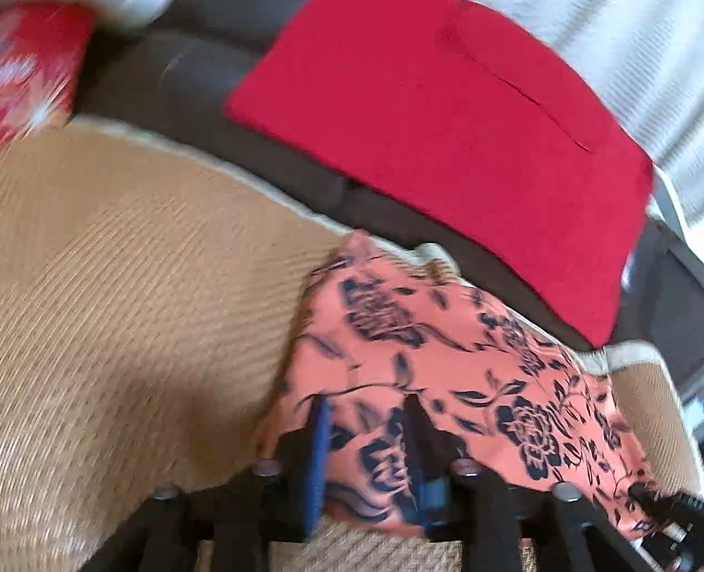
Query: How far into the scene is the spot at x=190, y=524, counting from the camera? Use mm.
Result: 57 mm
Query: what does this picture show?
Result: a black gripper in front of a coral floral cloth on a tan woven cover, with red items behind it.
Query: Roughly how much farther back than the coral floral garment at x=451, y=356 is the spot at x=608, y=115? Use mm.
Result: 331 mm
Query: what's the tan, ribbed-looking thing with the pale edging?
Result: a woven mat or seat cover
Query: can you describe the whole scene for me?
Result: a piece of coral fabric with a dark floral print is lying on a tan woven cover, with black gripper fingers in front of it. behind it there's a big plain red cushion-like item against a dark surface, and part of a red patterned item shows at the top left. some pale, pleated-looking fabric is visible in the top right corner.
